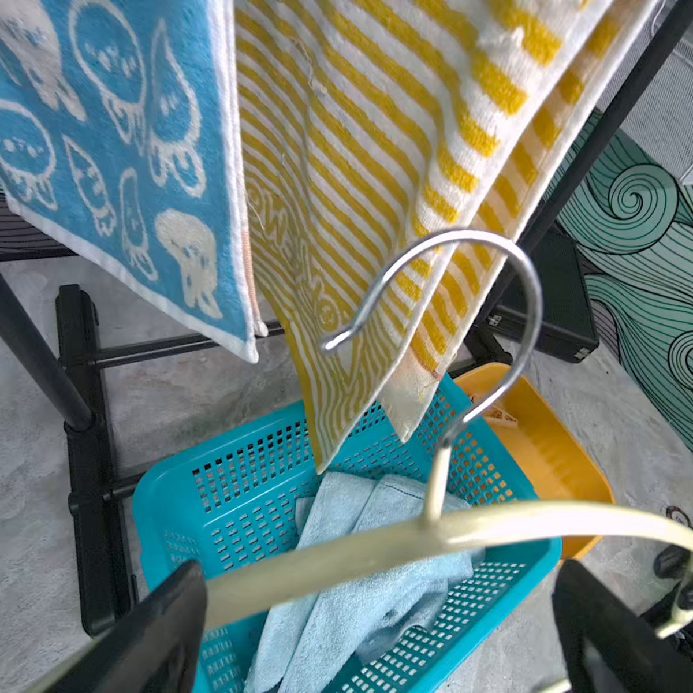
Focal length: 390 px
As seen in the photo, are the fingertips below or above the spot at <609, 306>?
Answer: Below.
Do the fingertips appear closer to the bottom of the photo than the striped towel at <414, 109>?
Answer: Yes.
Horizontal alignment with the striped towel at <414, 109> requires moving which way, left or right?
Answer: Right.
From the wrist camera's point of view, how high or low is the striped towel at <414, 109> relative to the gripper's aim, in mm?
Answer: Up by 101 millimetres.
